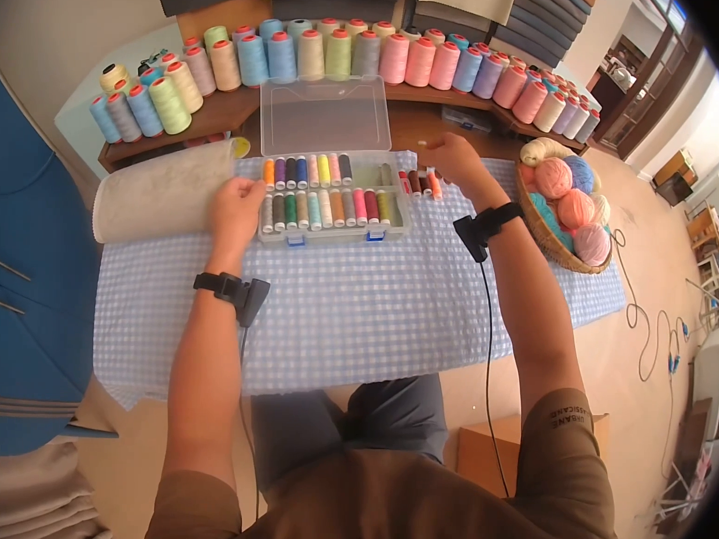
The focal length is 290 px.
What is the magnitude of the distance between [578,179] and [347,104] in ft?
1.619

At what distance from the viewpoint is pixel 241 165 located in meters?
0.481

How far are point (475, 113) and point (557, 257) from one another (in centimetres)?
46.5

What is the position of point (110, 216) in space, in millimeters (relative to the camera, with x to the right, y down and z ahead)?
(-424, -94, 344)

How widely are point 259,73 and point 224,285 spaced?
40.5cm

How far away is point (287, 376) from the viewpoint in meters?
0.372

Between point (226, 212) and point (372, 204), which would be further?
point (372, 204)

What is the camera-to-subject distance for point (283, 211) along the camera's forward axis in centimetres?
40.8

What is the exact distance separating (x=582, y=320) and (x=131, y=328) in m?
0.870

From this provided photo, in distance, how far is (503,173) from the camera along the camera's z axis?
0.571 metres

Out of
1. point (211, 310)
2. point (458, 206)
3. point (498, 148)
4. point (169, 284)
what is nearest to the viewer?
point (211, 310)

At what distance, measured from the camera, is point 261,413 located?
610 mm

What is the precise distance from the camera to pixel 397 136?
1.794 ft

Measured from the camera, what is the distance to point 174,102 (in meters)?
0.331

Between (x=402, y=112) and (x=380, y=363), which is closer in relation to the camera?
(x=380, y=363)

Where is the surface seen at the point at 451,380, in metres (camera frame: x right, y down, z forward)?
(0.397, 0.461, 1.094)

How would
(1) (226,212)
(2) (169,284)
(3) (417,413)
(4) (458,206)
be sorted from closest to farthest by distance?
(1) (226,212) < (2) (169,284) < (4) (458,206) < (3) (417,413)

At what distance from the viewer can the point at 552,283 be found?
0.951 feet

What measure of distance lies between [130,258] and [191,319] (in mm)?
231

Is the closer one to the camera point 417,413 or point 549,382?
point 549,382

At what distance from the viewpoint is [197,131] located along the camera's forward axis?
402 mm

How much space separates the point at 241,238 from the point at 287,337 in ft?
0.506

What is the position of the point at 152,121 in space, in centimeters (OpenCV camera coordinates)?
(-35.1, -26.4, 34.8)
